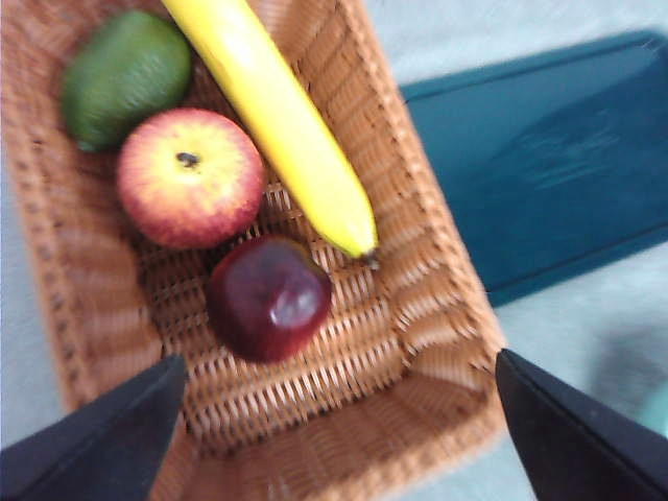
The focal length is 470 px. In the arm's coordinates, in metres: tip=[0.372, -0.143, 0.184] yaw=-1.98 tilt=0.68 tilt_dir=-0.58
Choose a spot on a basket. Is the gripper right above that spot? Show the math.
Basket: at (418, 303)
Going straight down, the gripper lands at: (307, 385)
Offset right in the image: about 0.060 m
Offset up in the image: about 0.043 m
Image right, in the arm's axes = (cos(yaw), sin(yaw)) = (cos(-1.98), sin(-1.98)) = (-0.398, -0.917)
Image up, in the arm's axes = (-sin(yaw), cos(yaw)) = (0.917, -0.398)
Move = offset right * image right + offset up * image up = 0.060 * (-0.398, -0.917) + 0.043 * (0.917, -0.398) = (0.016, -0.072) m
Target = tip + move = (0.372, -0.143) + (0.016, -0.072) = (0.388, -0.215) m
Distance to move = sqrt(0.016^2 + (-0.072)^2) = 0.074 m
Lined up (within 0.02 m)? 0.074 >= 0.02, so no
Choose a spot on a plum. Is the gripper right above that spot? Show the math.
Plum: at (268, 299)
Going straight down, the gripper lands at: (307, 385)
Offset right in the image: about -0.023 m
Offset up in the image: about 0.037 m
Image right, in the arm's axes = (cos(yaw), sin(yaw)) = (cos(-1.98), sin(-1.98)) = (-0.398, -0.917)
Image up, in the arm's axes = (-sin(yaw), cos(yaw)) = (0.917, -0.398)
Move = offset right * image right + offset up * image up = -0.023 * (-0.398, -0.917) + 0.037 * (0.917, -0.398) = (0.043, 0.006) m
Target = tip + move = (0.372, -0.143) + (0.043, 0.006) = (0.415, -0.137) m
Distance to move = sqrt(0.043^2 + 0.006^2) = 0.043 m
Lined up (within 0.02 m)? 0.043 >= 0.02, so no
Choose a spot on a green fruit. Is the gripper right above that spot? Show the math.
Green fruit: at (126, 76)
Going straight down, the gripper lands at: (307, 385)
Offset right in the image: about -0.099 m
Offset up in the image: about 0.150 m
Image right, in the arm's axes = (cos(yaw), sin(yaw)) = (cos(-1.98), sin(-1.98)) = (-0.398, -0.917)
Image up, in the arm's axes = (-sin(yaw), cos(yaw)) = (0.917, -0.398)
Move = offset right * image right + offset up * image up = -0.099 * (-0.398, -0.917) + 0.150 * (0.917, -0.398) = (0.177, 0.031) m
Target = tip + move = (0.372, -0.143) + (0.177, 0.031) = (0.549, -0.112) m
Distance to move = sqrt(0.177^2 + 0.031^2) = 0.180 m
Lined up (within 0.02 m)? 0.180 >= 0.02, so no
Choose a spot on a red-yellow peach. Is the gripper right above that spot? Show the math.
Red-yellow peach: at (190, 177)
Going straight down, the gripper lands at: (307, 385)
Offset right in the image: about -0.060 m
Offset up in the image: about 0.091 m
Image right, in the arm's axes = (cos(yaw), sin(yaw)) = (cos(-1.98), sin(-1.98)) = (-0.398, -0.917)
Image up, in the arm's axes = (-sin(yaw), cos(yaw)) = (0.917, -0.398)
Move = offset right * image right + offset up * image up = -0.060 * (-0.398, -0.917) + 0.091 * (0.917, -0.398) = (0.107, 0.019) m
Target = tip + move = (0.372, -0.143) + (0.107, 0.019) = (0.479, -0.124) m
Distance to move = sqrt(0.107^2 + 0.019^2) = 0.109 m
Lined up (within 0.02 m)? 0.109 >= 0.02, so no
